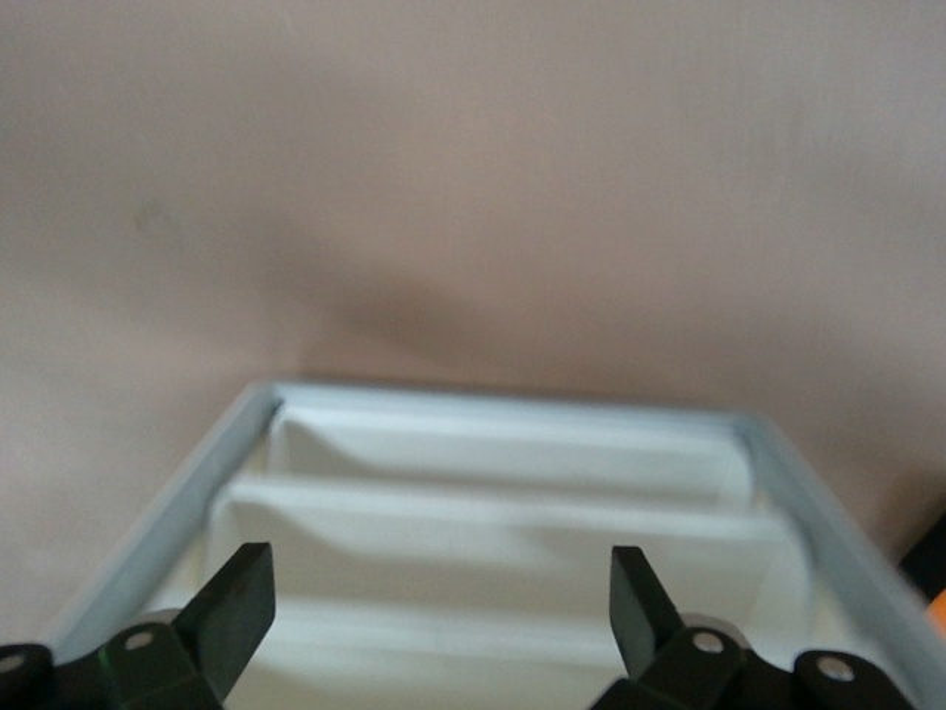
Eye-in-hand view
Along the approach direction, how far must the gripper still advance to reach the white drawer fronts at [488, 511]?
8.4 centimeters
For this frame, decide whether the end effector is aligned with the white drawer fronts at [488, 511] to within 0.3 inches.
nope
